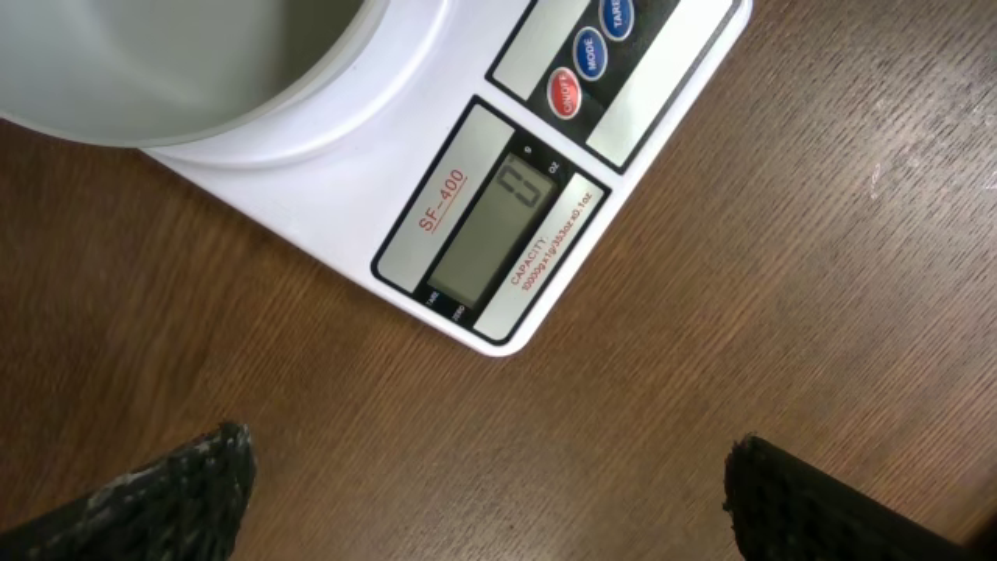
How much approach distance remains between the fingertips and the white scale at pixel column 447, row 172? Give it in mm. Roughly is fine. Spell it out.

Ninety-four millimetres.

After a 49 millimetres push forward along its pointing axis, is the end effector still shy of the display? Reply YES or NO.

YES.

Looking at the gripper, is the white scale off to its left or its right?

Left.

Work out whether, in its camera frame, the gripper shifts up or down to point straight at the white scale.

Up.

If the end effector should aim straight at the display, what in-plane move is needed? Give it in mm. Roughly is fine. Spell it out.

Right by four millimetres / up by twenty millimetres.

